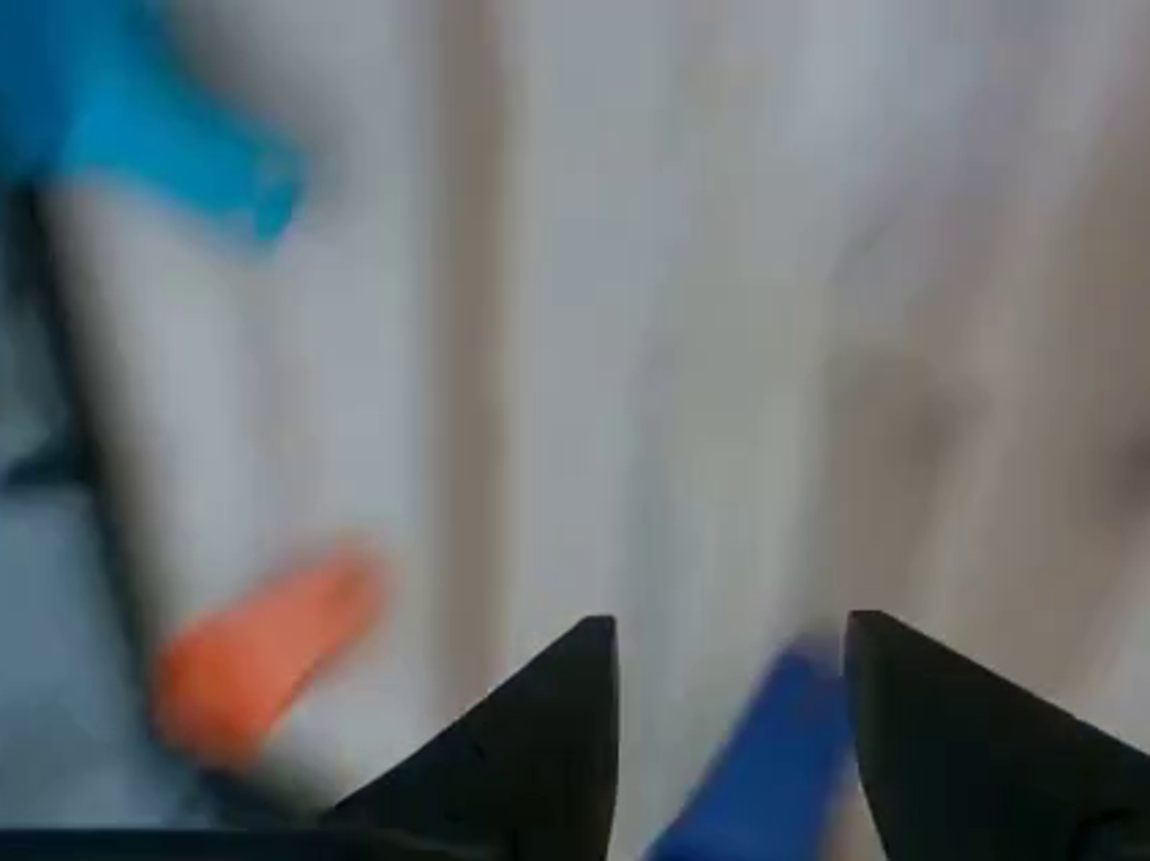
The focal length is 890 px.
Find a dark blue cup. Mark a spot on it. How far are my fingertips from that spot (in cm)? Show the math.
Where the fingertips would meet: at (730, 654), depth ≈ 11.0 cm
Dark blue cup: at (739, 816), depth ≈ 25.7 cm
Forward = object depth - fingertip depth = 25.7 - 11.0 = 14.7 cm
Right of the fingertips ≈ 1.6 cm
Down from the fingertips ≈ 7.3 cm
Total distance = sqrt(forward^2 + right^2 + down^2) = sqrt(14.7^2 + 1.6^2 + 7.3^2) = 16.5 cm
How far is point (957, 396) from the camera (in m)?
0.198
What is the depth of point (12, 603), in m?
0.423
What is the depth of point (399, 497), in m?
0.307
